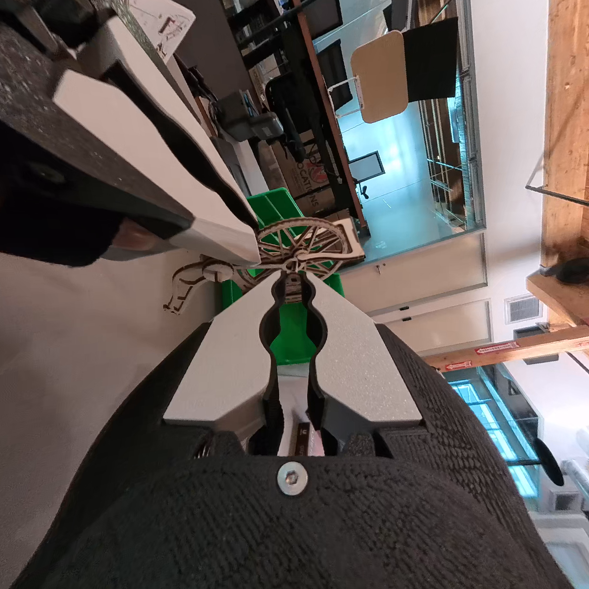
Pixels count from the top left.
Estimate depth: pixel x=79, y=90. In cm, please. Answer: 6.2 cm
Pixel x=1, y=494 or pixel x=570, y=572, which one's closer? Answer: pixel x=1, y=494
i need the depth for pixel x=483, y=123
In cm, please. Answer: 308.6 cm
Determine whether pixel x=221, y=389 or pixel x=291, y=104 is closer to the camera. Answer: pixel x=221, y=389
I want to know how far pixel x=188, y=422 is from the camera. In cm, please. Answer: 6.4 cm
